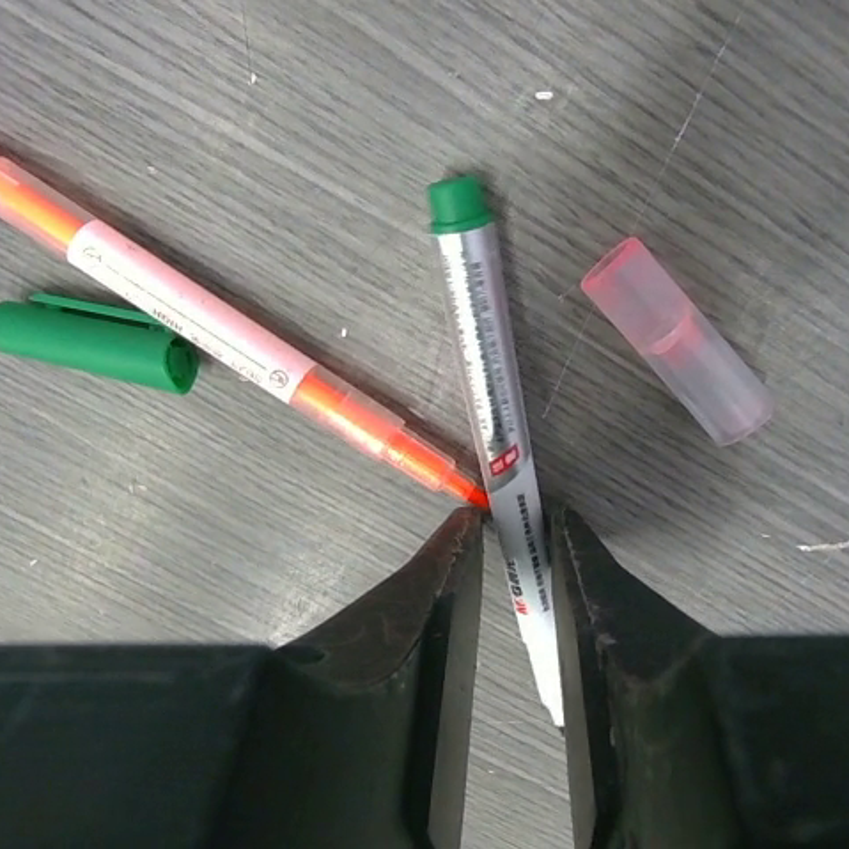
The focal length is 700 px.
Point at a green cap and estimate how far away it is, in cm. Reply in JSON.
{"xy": [123, 344], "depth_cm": 13.5}
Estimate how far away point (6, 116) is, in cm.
12.7
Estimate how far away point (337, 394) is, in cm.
13.8
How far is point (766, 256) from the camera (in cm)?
11.7
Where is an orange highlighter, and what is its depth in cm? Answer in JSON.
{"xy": [0, 186], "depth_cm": 12.7}
